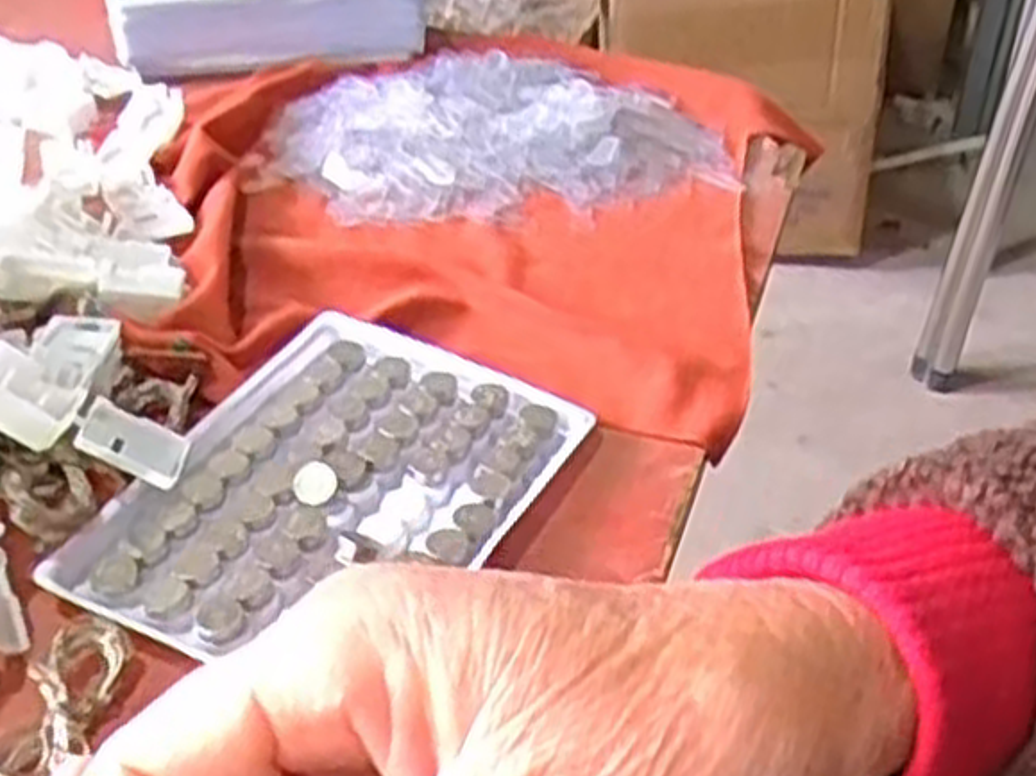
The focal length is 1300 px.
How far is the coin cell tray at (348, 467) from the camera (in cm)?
34.8
